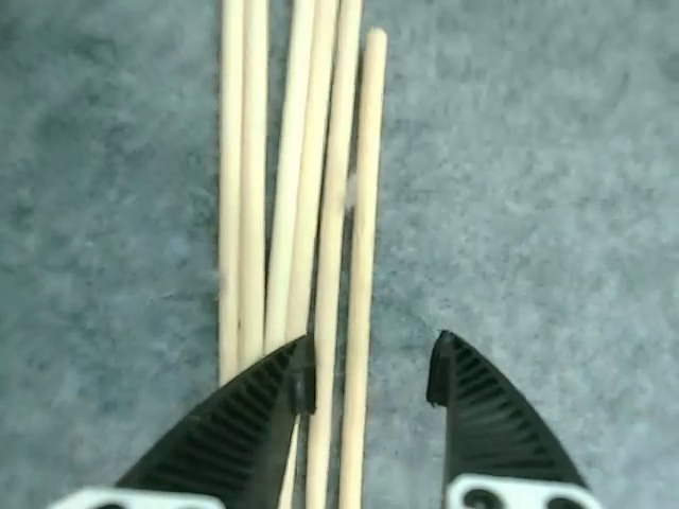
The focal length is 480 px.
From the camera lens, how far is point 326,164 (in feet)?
0.417

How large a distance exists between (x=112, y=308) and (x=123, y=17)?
73 millimetres

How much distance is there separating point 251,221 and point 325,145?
0.028 metres

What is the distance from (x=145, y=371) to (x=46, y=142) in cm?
6.2

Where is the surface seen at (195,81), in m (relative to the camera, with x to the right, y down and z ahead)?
(-0.040, -0.045, 0.123)

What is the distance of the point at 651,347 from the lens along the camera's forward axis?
0.139m

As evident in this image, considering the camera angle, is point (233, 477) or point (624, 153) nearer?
point (233, 477)

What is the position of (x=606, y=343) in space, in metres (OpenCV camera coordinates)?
(0.073, 0.025, 0.137)

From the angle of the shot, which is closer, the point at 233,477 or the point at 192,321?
the point at 233,477

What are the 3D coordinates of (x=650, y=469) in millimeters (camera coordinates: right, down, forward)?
(87, 62, 138)

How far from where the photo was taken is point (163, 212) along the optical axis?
0.397 ft

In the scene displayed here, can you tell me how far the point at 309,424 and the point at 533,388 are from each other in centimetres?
6.3

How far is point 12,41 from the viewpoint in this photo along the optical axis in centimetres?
11.8

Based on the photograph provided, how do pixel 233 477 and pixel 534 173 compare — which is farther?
pixel 534 173

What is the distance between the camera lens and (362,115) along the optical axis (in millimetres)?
126

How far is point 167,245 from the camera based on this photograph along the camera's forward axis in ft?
0.397

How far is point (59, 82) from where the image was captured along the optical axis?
119mm

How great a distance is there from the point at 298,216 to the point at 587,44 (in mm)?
96

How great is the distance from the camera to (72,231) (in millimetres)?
118

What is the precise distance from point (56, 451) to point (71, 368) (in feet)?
0.068

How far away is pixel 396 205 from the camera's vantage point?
0.129m
